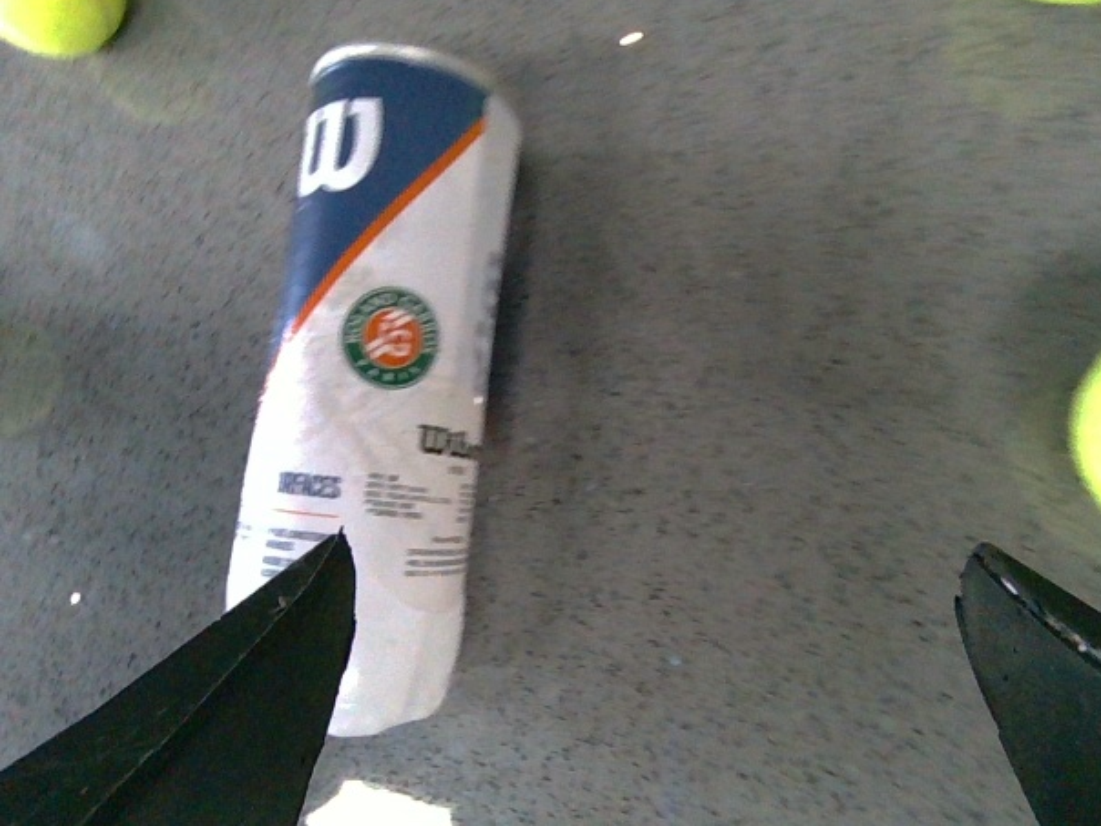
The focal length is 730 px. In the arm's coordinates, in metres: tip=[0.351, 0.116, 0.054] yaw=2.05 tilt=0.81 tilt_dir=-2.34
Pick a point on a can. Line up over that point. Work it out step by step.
Can: pixel (367, 438)
Spot straight below the gripper: (750, 565)
Offset right in the picture: about -0.101 m
Offset up in the picture: about 0.034 m
Picture right, in the arm's axes = (cos(yaw), sin(yaw)) = (cos(2.05), sin(2.05)) = (-0.461, 0.887)
Picture up, in the arm's axes = (-sin(yaw), cos(yaw)) = (-0.887, -0.461)
Move = offset right * picture right + offset up * picture up = -0.101 * (-0.461, 0.887) + 0.034 * (-0.887, -0.461) = (0.016, -0.105) m
Target = tip + move = (0.351, 0.116) + (0.016, -0.105) = (0.367, 0.011) m
Distance to move = sqrt(0.016^2 + (-0.105)^2) = 0.106 m
Lined up already (within 0.02 m)? 0.106 >= 0.02, so no
